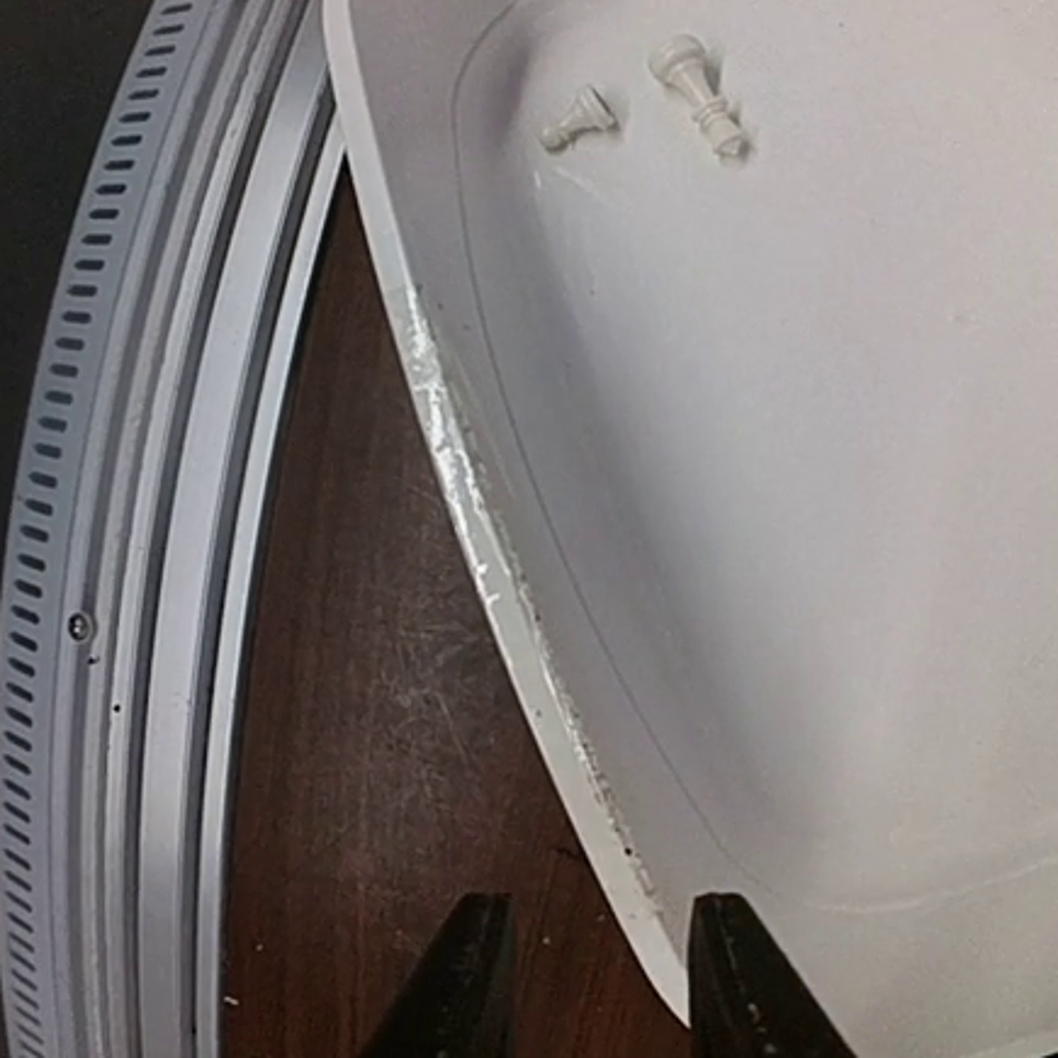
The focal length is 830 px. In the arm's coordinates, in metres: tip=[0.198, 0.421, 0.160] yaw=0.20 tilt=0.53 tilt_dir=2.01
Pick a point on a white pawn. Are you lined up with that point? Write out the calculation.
White pawn: at (677, 62)
Where the gripper would land: (670, 732)
Gap right in the picture ≈ 0.011 m
Gap up in the picture ≈ 0.212 m
Picture right, in the arm's axes = (cos(yaw), sin(yaw)) = (cos(0.20), sin(0.20)) = (0.980, 0.199)
Picture up, in the arm's axes = (-sin(yaw), cos(yaw)) = (-0.199, 0.980)
Move = gap right × picture right + gap up × picture up = 0.011 × (0.980, 0.199) + 0.212 × (-0.199, 0.980) = (-0.031, 0.210) m
Target = tip + move = (0.198, 0.421) + (-0.031, 0.210) = (0.167, 0.631) m
Length of the move = √((-0.031)² + 0.210²) = 0.212 m
Lined up (within 0.02 m)? 0.212 ≥ 0.02, so no
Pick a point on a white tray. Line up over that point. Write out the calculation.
White tray: at (898, 465)
Where the gripper would land: (670, 732)
Gap right in the picture ≈ 0.068 m
Gap up in the picture ≈ 0.075 m
Picture right, in the arm's axes = (cos(yaw), sin(yaw)) = (cos(0.20), sin(0.20)) = (0.980, 0.199)
Picture up, in the arm's axes = (-sin(yaw), cos(yaw)) = (-0.199, 0.980)
Move = gap right × picture right + gap up × picture up = 0.068 × (0.980, 0.199) + 0.075 × (-0.199, 0.980) = (0.052, 0.087) m
Target = tip + move = (0.198, 0.421) + (0.052, 0.087) = (0.250, 0.508) m
Length of the move = √(0.052² + 0.087²) = 0.101 m
Lined up already (within 0.02 m)? 0.101 ≥ 0.02, so no
